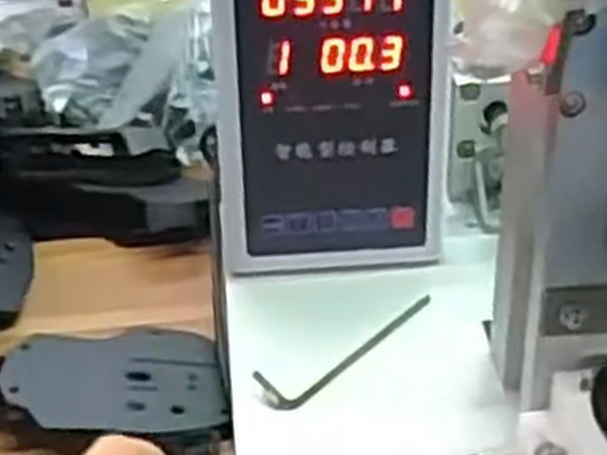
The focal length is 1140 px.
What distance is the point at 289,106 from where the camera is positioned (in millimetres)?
521

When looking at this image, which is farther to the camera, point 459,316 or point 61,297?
point 61,297

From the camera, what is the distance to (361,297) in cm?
55.1

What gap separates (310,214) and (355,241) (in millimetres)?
27

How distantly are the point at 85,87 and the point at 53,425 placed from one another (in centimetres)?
33.0

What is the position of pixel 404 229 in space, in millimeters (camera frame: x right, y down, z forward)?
(50, 1, 555)

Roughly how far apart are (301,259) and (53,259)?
142mm

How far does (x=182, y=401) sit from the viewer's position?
50.7 cm

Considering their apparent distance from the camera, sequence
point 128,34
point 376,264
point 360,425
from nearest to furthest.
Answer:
1. point 360,425
2. point 376,264
3. point 128,34

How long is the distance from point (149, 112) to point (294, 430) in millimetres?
301

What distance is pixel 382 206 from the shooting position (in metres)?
0.550

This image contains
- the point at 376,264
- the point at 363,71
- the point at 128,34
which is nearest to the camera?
the point at 363,71

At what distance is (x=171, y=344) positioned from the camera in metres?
0.539

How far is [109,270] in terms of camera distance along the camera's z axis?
0.633m

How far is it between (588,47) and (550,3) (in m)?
0.035

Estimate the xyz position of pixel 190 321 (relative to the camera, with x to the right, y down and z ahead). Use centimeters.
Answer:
(-6.0, 5.0, 60.6)

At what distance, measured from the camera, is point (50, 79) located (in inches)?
29.84

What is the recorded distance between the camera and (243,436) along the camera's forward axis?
18.33 inches

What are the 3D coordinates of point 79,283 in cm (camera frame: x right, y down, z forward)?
(-12.1, 3.0, 61.6)

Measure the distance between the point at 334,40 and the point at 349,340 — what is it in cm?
13.5

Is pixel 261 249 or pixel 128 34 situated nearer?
pixel 261 249

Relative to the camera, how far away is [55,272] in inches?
24.24

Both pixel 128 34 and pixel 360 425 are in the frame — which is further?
pixel 128 34
